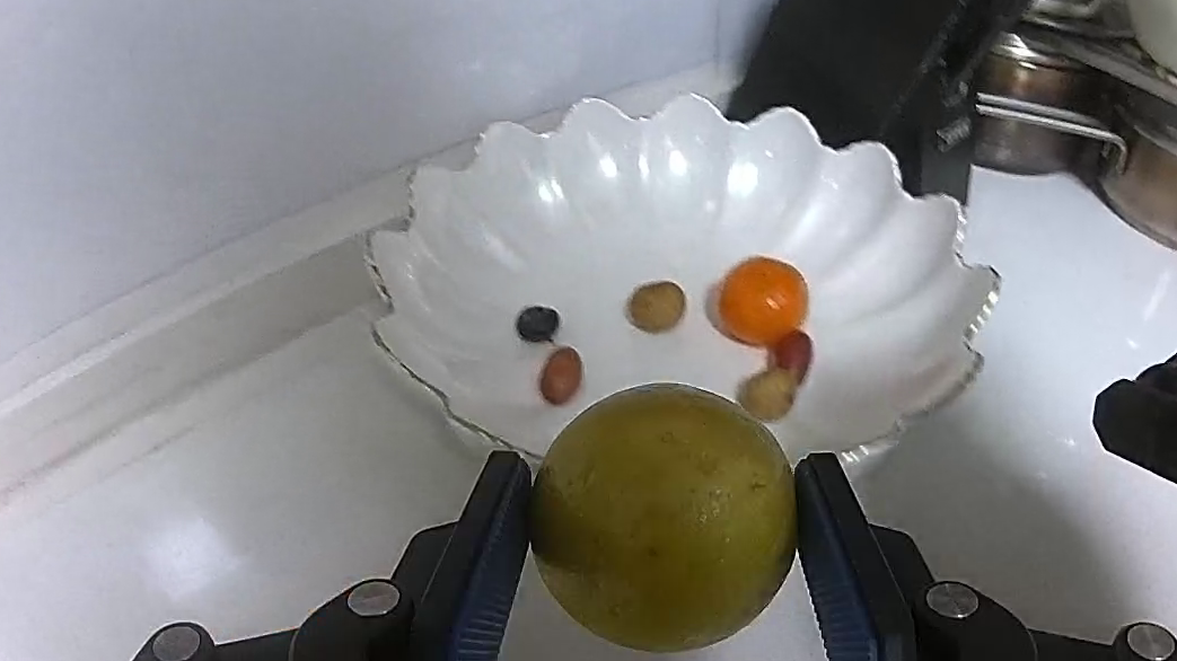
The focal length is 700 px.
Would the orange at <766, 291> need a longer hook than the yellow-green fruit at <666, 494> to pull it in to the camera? Yes.
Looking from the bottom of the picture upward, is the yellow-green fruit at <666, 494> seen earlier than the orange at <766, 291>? Yes.
